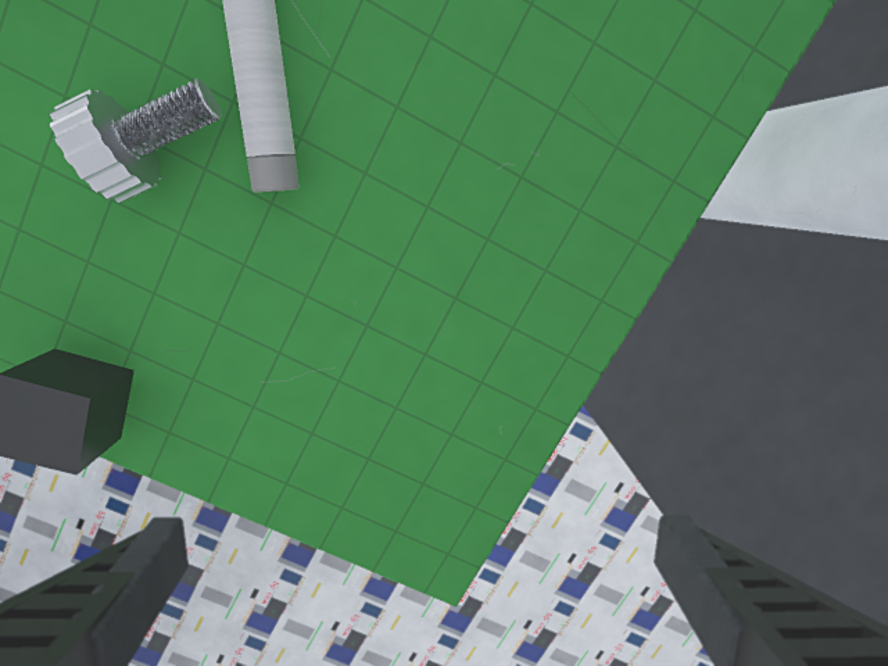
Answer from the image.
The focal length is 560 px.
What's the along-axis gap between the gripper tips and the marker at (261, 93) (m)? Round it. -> 0.14
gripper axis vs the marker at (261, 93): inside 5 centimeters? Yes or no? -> no
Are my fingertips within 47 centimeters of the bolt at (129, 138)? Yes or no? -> yes
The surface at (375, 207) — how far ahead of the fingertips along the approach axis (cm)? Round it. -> 16
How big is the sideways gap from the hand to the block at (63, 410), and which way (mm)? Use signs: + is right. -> -145
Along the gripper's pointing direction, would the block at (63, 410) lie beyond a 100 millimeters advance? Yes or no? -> yes
